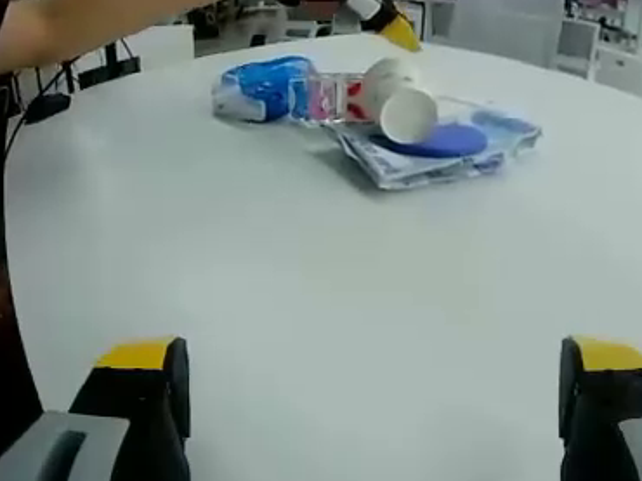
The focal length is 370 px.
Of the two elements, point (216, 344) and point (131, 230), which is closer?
point (216, 344)

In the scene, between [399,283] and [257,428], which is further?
[399,283]

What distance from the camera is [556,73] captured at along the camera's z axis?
29.00 inches

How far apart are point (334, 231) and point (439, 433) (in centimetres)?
15.0

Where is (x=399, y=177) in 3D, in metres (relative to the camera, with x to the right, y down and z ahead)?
(0.061, -0.048, 0.275)

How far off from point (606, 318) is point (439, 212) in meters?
0.14

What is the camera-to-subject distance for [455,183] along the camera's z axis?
0.970 feet

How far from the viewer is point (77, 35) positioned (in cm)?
26.7

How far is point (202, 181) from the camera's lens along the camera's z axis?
30.8 cm

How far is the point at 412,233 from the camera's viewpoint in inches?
9.58

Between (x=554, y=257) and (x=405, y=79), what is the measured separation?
0.20 m

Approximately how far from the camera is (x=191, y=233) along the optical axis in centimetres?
25.0

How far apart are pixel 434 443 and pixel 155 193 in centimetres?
27.5

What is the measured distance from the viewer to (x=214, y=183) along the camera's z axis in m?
0.30

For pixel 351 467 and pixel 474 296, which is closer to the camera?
pixel 351 467

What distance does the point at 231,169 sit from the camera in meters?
0.32

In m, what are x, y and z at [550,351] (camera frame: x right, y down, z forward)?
(0.115, 0.063, 0.158)

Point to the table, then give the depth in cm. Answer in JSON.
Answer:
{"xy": [472, 313], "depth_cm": 18.5}
